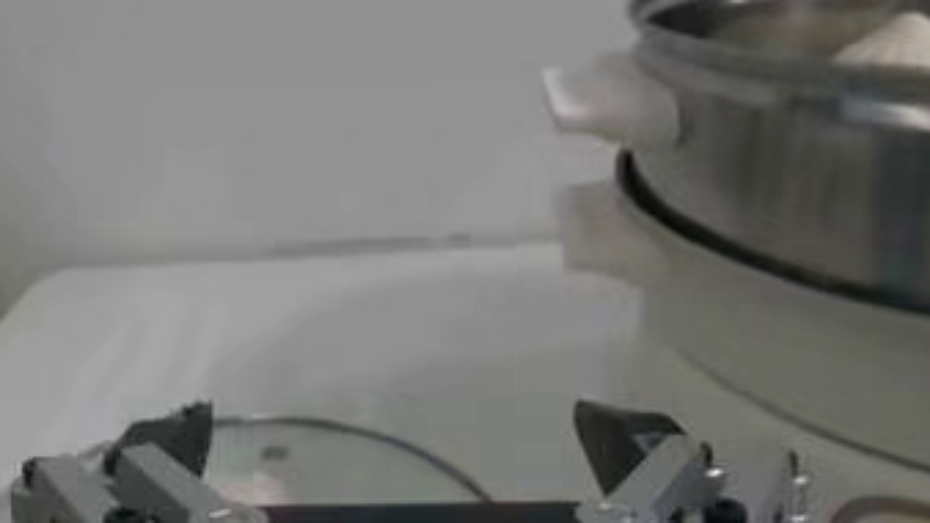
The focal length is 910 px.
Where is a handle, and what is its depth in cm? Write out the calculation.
Location: (612, 105)
Opposite edges: (548, 100), (675, 100)
Size in the image = 675 − 548 = 127 px
Physical size ≈ 4.7 cm
Depth = focal length × physical size / size in the image = 910 × 4.7 / 127 = 33.7 cm
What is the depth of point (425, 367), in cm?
54.5
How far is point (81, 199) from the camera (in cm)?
72.0
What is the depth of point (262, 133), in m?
0.693
